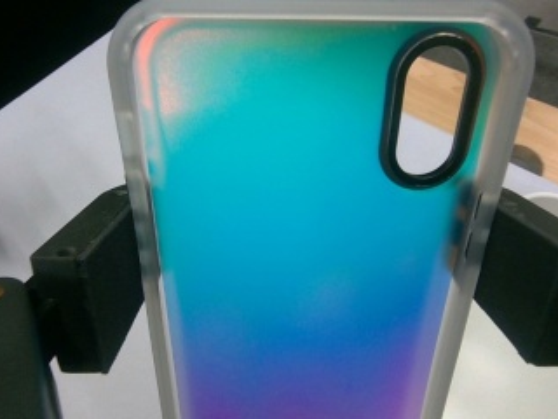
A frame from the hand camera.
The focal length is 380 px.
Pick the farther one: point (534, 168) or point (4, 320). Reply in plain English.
Point (534, 168), I'd say.
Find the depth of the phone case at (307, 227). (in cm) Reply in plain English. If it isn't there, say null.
9.0cm.
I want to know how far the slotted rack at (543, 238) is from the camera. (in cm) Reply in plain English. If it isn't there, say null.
null
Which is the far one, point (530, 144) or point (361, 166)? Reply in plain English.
The farther one is point (530, 144).
